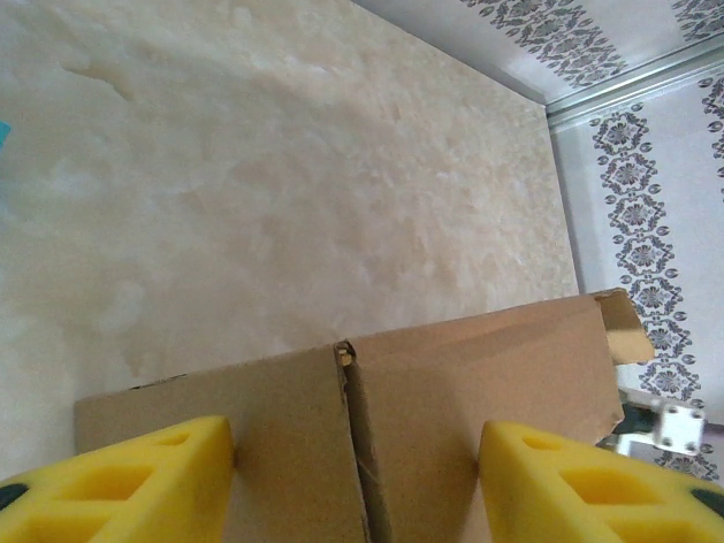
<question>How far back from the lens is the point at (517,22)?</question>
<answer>Around 46.8 cm.</answer>
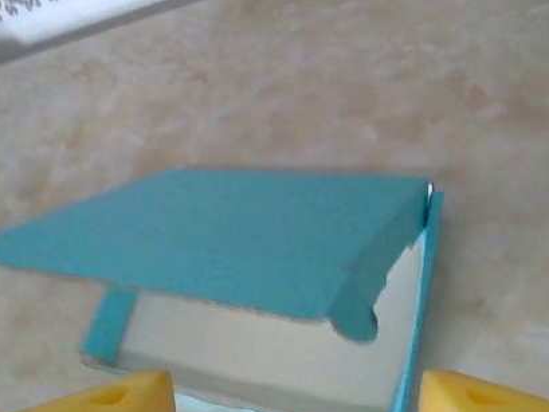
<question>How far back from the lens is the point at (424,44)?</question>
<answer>Around 38.3 cm.</answer>
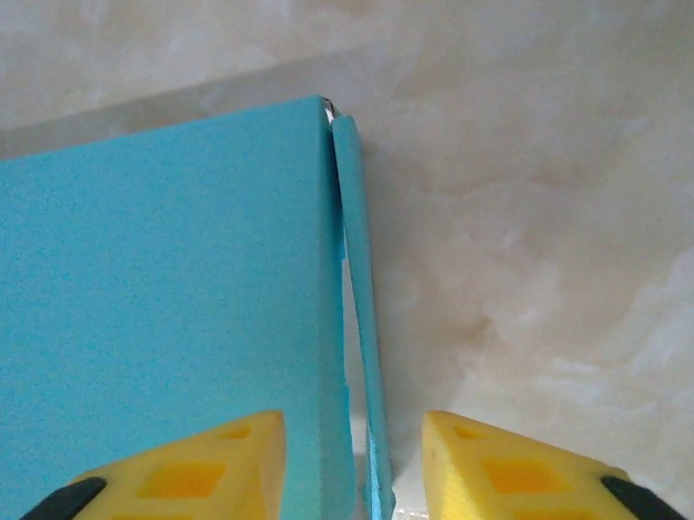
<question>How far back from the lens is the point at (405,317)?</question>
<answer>Around 15.5 cm.</answer>
